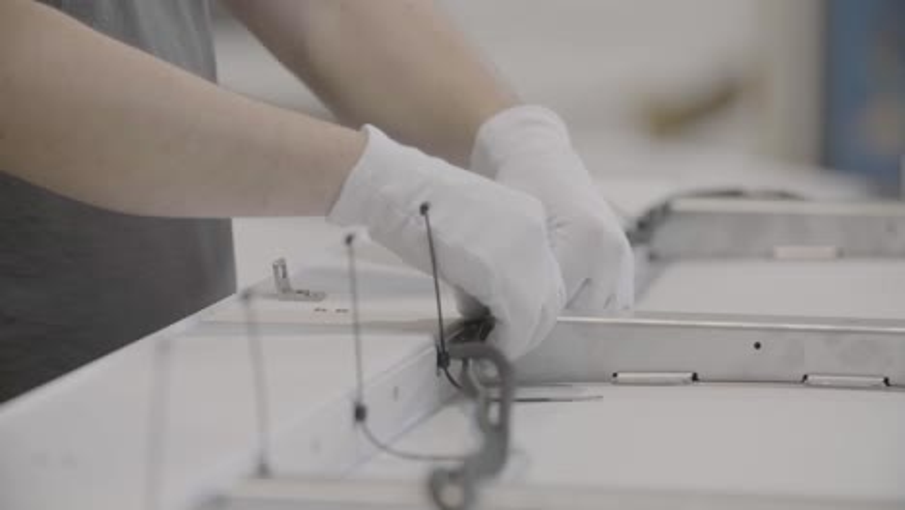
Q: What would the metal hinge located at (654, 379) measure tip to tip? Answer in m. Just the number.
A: 0.06
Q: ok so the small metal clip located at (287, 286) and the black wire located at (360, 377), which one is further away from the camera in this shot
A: small metal clip
